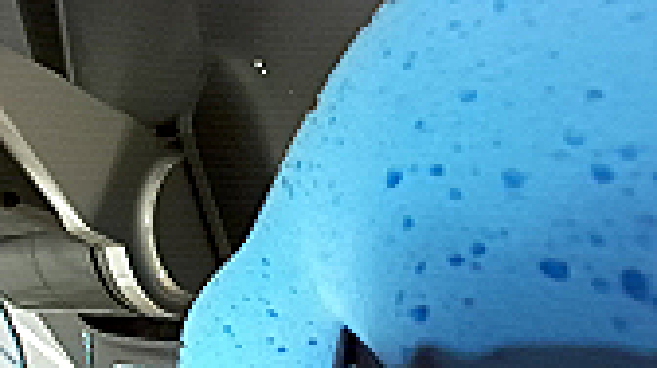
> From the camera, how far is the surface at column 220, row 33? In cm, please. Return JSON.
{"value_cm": 24.4}
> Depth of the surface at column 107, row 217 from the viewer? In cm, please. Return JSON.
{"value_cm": 18.8}
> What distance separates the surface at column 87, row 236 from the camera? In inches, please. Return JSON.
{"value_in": 7.3}
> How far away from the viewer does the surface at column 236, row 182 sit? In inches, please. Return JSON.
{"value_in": 9.4}
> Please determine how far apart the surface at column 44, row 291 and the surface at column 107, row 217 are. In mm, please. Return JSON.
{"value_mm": 93}
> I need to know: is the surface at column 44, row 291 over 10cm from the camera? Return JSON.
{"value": true}
